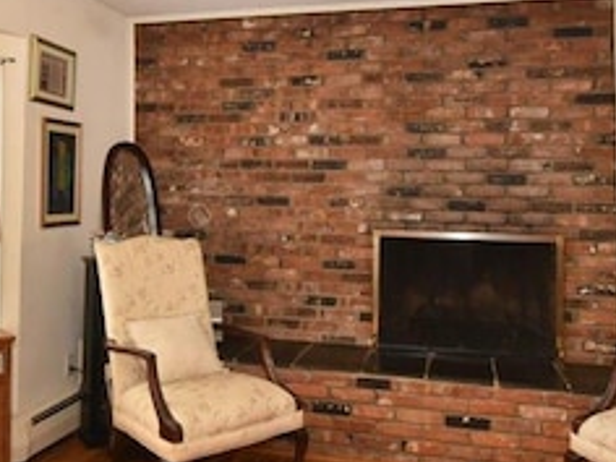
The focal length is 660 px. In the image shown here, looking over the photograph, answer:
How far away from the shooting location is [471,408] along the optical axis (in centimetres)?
348

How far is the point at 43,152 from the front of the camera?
3.40 meters

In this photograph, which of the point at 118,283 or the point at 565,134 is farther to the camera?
the point at 565,134

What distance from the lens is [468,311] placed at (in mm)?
4008

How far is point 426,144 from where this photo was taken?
159 inches

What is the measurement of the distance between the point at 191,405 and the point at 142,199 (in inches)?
70.5

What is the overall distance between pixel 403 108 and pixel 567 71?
93 centimetres

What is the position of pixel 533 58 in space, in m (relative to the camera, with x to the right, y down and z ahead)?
(1.27, -1.00, 3.91)

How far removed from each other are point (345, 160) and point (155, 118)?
1.30 m

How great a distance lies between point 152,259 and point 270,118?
1.31m

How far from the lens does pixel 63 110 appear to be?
11.8 feet

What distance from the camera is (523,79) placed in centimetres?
392

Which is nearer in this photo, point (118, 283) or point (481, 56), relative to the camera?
point (118, 283)

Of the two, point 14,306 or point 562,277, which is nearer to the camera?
point 14,306

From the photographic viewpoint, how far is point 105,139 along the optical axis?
161 inches

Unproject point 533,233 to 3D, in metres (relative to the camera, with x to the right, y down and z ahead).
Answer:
(1.27, 0.00, 3.94)

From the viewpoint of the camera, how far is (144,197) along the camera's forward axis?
426 cm

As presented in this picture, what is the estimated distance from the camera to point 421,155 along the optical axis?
4.05m

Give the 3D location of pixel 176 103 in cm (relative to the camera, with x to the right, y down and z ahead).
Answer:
(-89, -85, 428)

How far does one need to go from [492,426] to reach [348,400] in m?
0.72

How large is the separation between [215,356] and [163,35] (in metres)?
2.19
